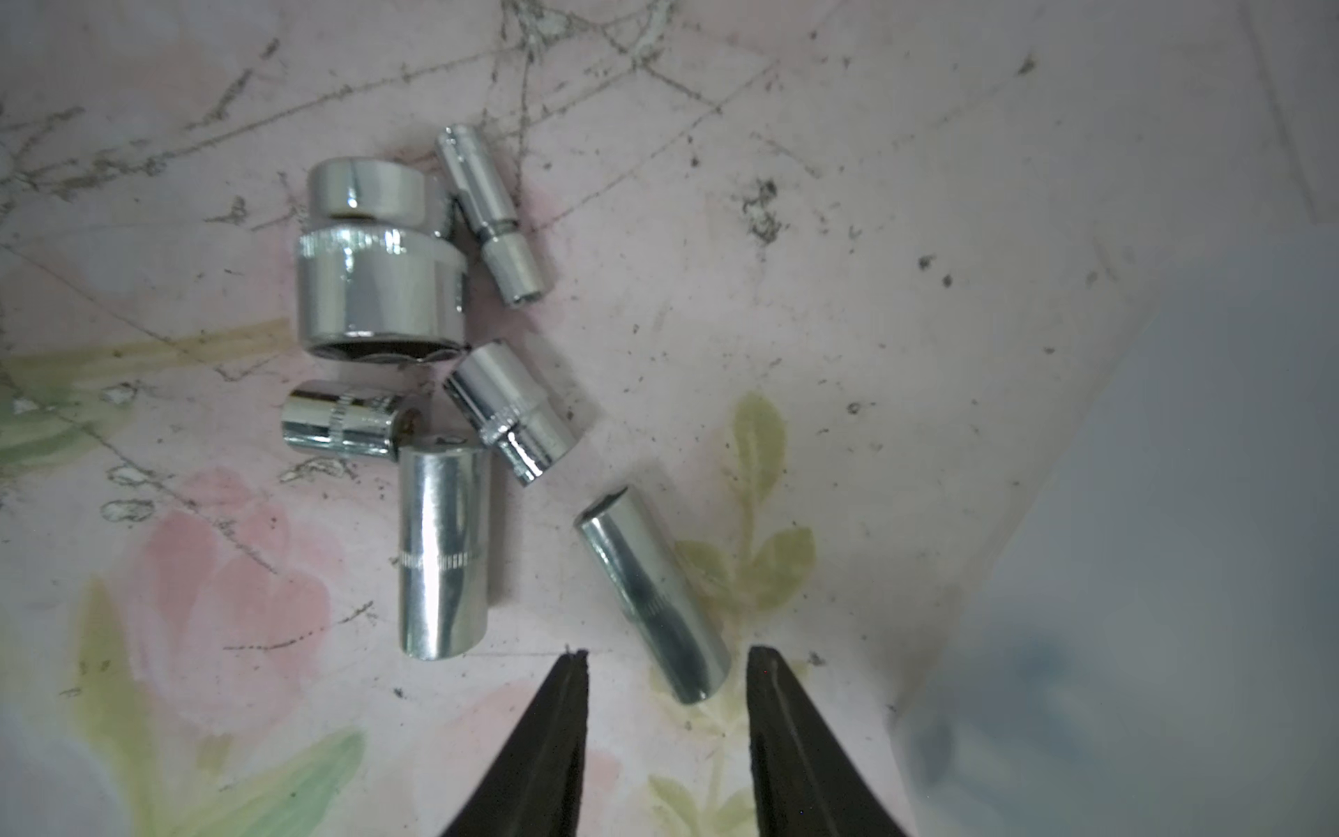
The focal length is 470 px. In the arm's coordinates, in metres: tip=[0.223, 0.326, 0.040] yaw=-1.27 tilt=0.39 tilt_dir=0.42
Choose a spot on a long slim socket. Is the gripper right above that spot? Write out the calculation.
Long slim socket: pixel (651, 595)
Spot straight below the gripper: (668, 642)
Error right in the picture ≈ -0.004 m
Error up in the picture ≈ 0.011 m
Picture right, in the arm's axes = (cos(yaw), sin(yaw)) = (cos(-1.27), sin(-1.27)) = (0.296, -0.955)
Picture up, in the arm's axes = (-sin(yaw), cos(yaw)) = (0.955, 0.296)
Move = error right * picture right + error up * picture up = -0.004 * (0.296, -0.955) + 0.011 * (0.955, 0.296) = (0.009, 0.007) m
Target = tip + move = (0.223, 0.326) + (0.009, 0.007) = (0.232, 0.333) m
Length of the move = sqrt(0.009^2 + 0.007^2) = 0.011 m
Lined up (within 0.02 m)? 0.011 < 0.02, so yes
